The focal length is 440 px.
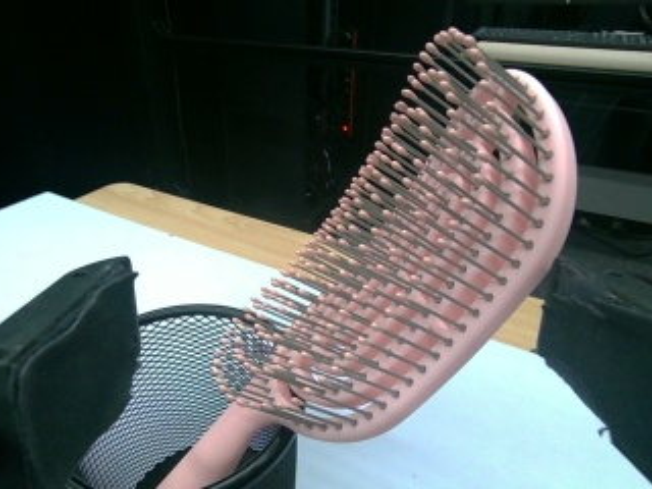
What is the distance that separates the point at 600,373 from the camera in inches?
3.02

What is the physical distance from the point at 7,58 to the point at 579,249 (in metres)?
1.93

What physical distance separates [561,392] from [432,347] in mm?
222

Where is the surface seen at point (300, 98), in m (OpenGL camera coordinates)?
(-0.082, 0.462, -1.402)

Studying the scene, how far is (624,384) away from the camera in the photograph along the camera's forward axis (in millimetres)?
72

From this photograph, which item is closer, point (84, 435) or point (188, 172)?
point (84, 435)

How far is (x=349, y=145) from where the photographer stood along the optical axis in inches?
75.70

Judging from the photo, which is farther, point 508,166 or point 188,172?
point 188,172

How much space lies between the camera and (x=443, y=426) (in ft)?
0.84

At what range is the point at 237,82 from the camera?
1.37 meters

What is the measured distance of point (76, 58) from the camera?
45.07 inches

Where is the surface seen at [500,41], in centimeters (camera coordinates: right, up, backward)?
(46.2, 54.0, -120.1)

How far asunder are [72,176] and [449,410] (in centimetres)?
128.7

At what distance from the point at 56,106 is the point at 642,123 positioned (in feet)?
5.49

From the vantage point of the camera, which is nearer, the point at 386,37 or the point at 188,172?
the point at 188,172

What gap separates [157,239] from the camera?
0.42 m

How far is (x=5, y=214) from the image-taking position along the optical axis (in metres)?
0.45
